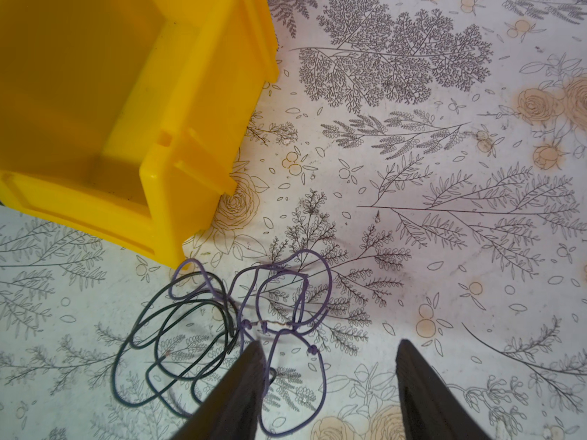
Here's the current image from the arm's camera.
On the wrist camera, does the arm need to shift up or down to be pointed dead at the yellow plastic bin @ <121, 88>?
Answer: Up.
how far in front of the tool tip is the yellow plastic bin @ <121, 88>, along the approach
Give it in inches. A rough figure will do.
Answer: 6 inches.
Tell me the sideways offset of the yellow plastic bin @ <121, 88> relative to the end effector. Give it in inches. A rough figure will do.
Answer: Left by 6 inches.
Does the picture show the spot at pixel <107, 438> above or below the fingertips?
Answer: Below.
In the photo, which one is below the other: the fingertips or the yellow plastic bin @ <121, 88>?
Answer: The fingertips.
